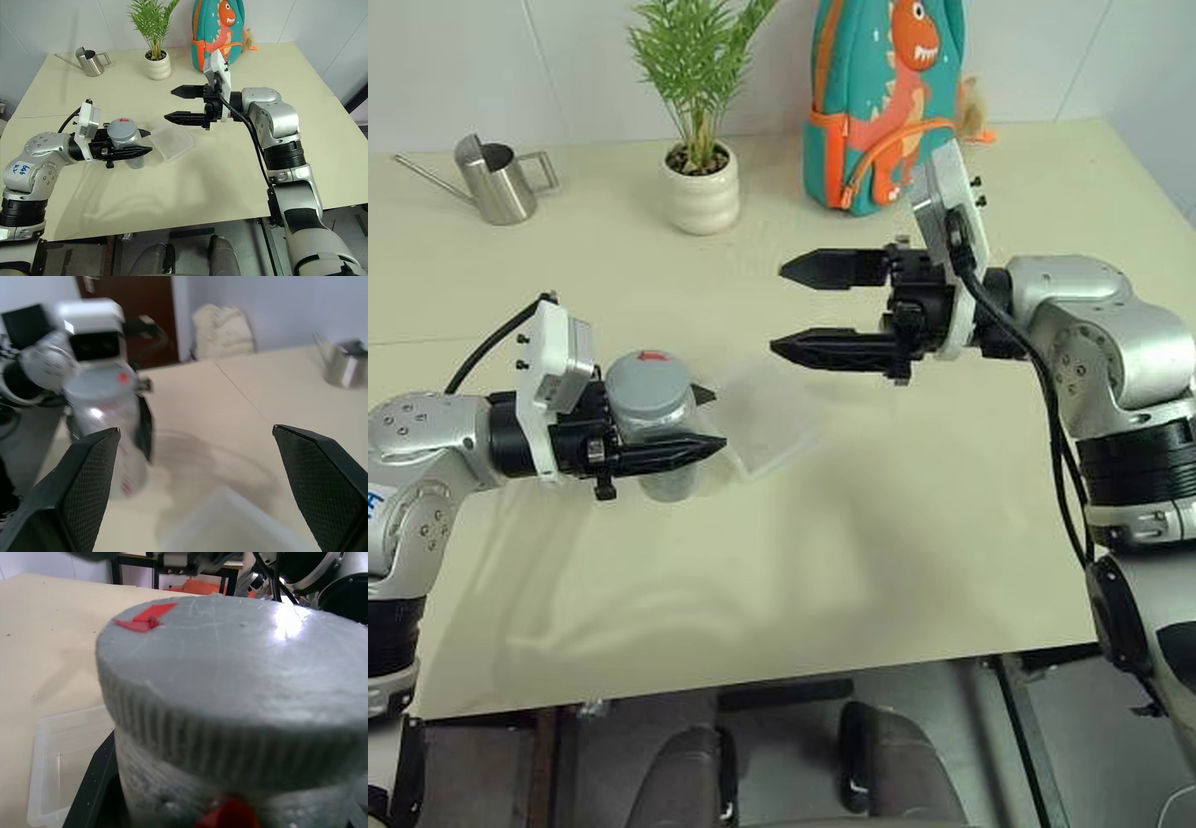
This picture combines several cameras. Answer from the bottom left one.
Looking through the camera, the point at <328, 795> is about 0.07 meters away.
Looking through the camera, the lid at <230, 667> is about 0.06 meters away.
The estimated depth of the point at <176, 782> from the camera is 0.07 meters.
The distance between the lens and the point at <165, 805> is 0.07 meters.
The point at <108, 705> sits 0.07 meters from the camera.
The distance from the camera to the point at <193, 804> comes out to 0.07 meters.
